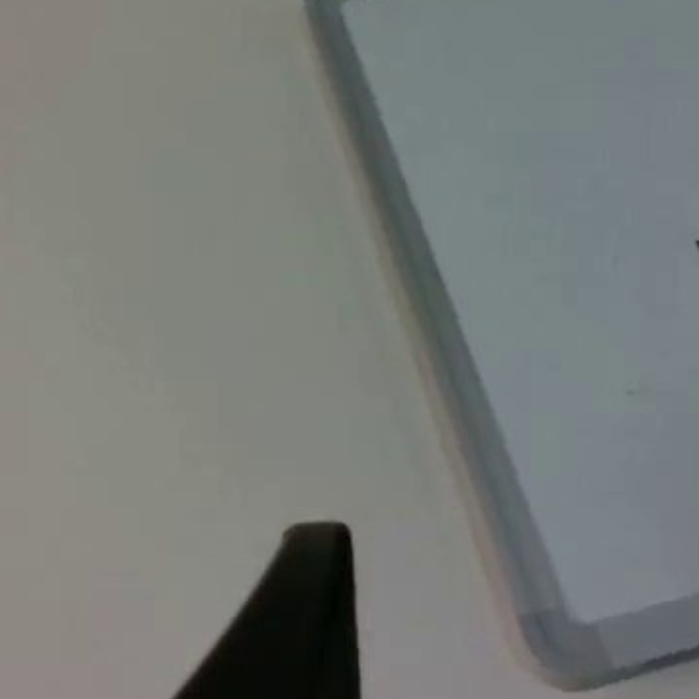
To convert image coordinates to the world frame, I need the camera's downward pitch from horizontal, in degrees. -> 52
